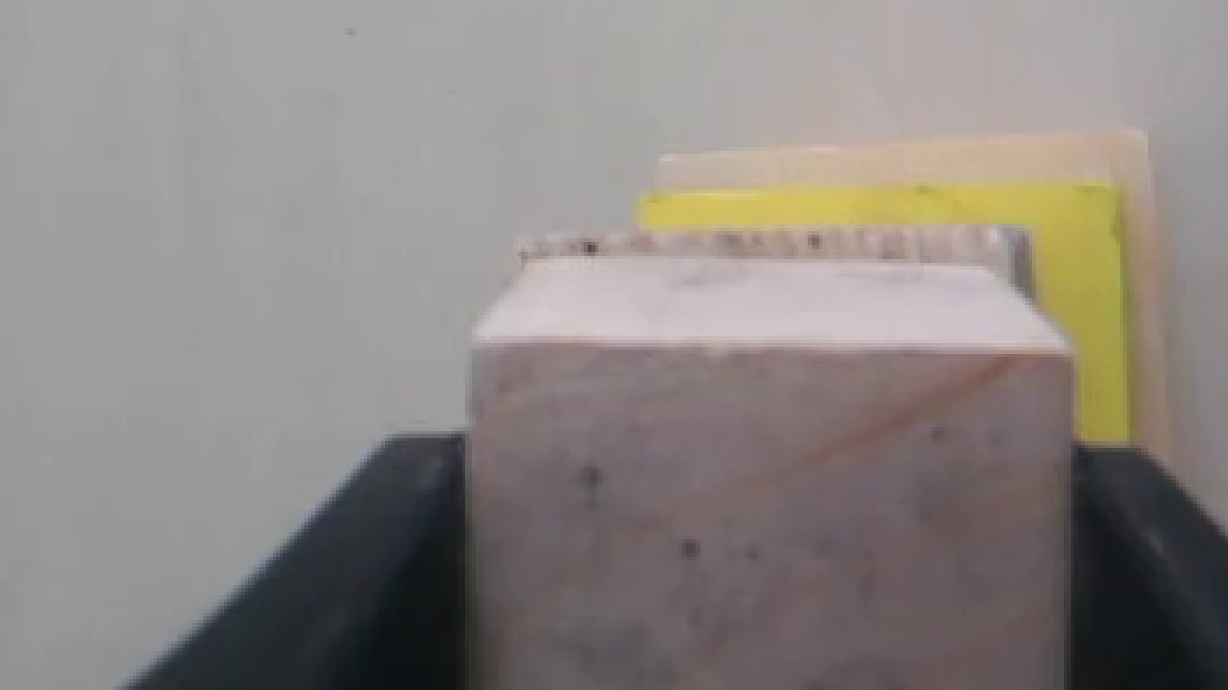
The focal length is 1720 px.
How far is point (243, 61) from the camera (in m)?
0.384
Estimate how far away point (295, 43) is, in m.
0.382
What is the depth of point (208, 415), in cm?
37.9
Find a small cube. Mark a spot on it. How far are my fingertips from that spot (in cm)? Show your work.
Where the fingertips would meet: at (787, 570), depth ≈ 12.0 cm
Small cube: at (774, 485), depth ≈ 10.7 cm
Forward = object depth - fingertip depth = 10.7 - 12.0 = -1.3 cm
Right of the fingertips ≈ -0.1 cm
Down from the fingertips ≈ -0.9 cm
Straight-line distance = √(forward² + right² + down²) = √((-1.3)² + (-0.1)² + (-0.9)²) = 1.6 cm
